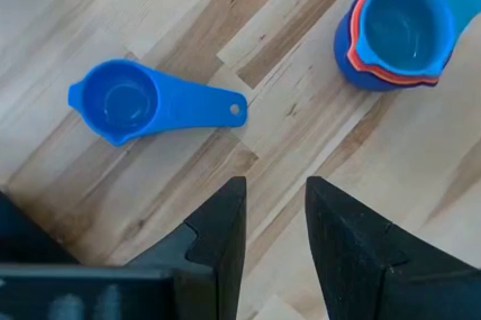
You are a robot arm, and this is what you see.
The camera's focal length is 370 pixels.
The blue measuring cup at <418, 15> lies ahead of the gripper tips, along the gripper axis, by 21 centimeters.
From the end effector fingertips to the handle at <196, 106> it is 19 centimeters.
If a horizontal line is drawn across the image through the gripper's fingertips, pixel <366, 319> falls below it.
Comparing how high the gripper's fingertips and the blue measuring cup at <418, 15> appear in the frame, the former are lower.
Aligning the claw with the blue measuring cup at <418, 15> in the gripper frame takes 13 centimeters right and 4 centimeters up.
